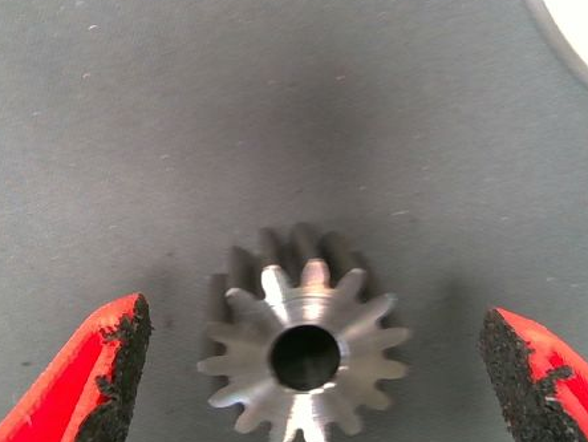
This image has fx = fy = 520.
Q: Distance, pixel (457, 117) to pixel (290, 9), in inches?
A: 1.7 inches.
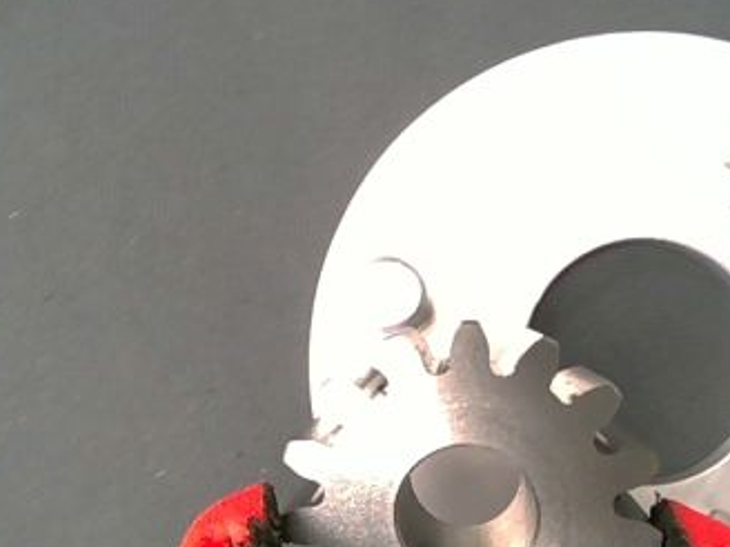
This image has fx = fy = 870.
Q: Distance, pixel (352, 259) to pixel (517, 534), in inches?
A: 3.6 inches.
